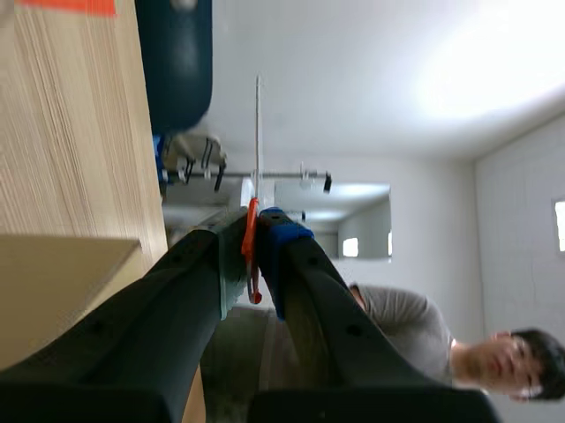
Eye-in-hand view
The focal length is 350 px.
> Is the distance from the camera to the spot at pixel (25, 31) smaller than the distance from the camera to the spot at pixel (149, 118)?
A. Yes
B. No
A
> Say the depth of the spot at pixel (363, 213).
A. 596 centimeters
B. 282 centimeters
B
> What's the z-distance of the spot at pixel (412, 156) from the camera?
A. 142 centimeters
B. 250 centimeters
B
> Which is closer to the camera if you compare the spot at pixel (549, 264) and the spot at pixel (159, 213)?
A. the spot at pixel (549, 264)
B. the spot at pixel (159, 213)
B
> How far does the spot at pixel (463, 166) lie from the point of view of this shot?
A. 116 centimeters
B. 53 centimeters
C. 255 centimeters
C
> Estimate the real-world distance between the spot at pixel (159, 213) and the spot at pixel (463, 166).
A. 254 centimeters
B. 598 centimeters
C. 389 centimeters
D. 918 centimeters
A
